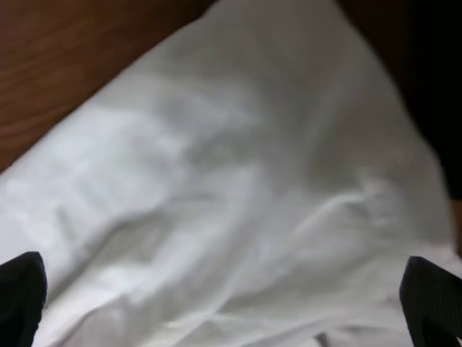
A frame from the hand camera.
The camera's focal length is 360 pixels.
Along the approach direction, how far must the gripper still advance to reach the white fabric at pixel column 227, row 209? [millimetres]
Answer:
53 mm
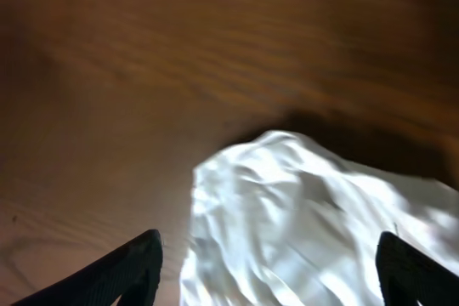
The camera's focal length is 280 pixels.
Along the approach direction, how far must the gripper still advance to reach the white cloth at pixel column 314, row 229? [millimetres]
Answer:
117 mm
